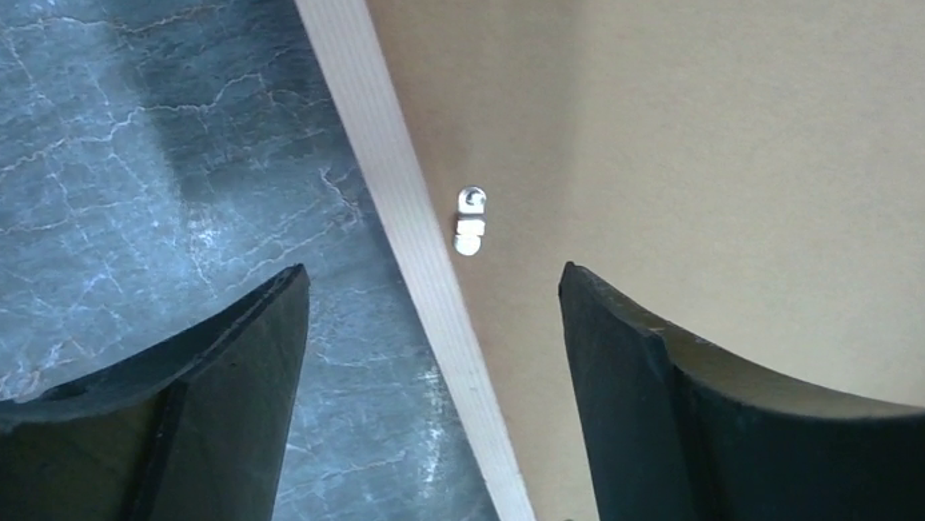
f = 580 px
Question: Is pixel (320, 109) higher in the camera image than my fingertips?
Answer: Yes.

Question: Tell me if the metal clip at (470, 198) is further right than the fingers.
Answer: Yes.

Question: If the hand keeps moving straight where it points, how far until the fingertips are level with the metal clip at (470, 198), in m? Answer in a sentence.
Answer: Counting only the direction the gripper points, the metal clip at (470, 198) is ahead of the jaw tips by 0.041 meters.

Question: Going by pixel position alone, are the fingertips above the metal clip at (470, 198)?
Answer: No.

